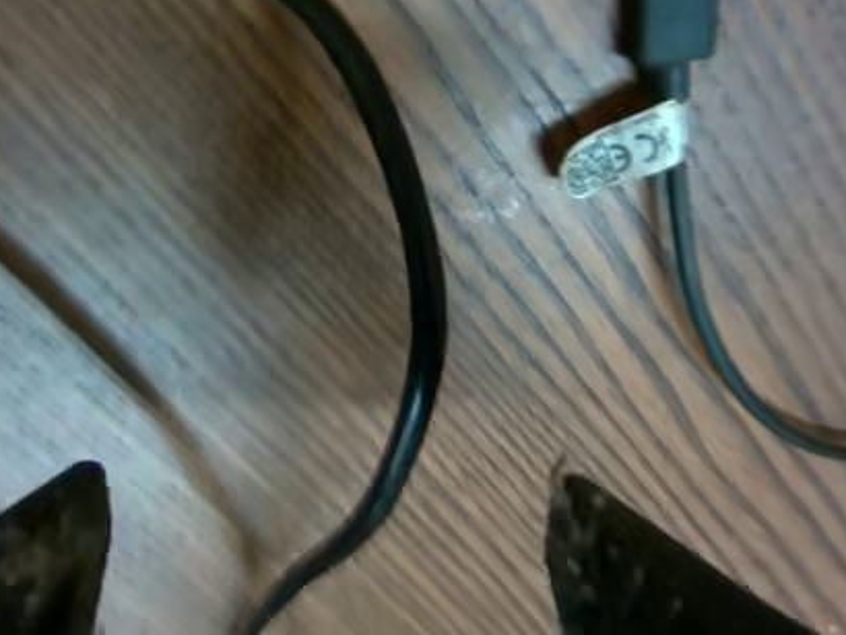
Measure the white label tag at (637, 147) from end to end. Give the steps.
Real size ≈ 2.1 cm
Edges: (562, 179), (688, 126)
Size in the image = √((688 - 562)² + (179 - 126)²) = 137 px
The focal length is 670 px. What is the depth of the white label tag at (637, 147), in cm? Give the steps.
Distance from the camera = focal length × real size / size in the image = 670 × 2.1 / 137 = 10.3 cm
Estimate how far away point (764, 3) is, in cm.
11.0
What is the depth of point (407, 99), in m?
0.11
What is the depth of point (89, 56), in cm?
10.7
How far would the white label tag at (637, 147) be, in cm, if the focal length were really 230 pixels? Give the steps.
Distance from the camera = focal length × real size / size in the image = 230 × 2.1 / 137 = 3.5 cm
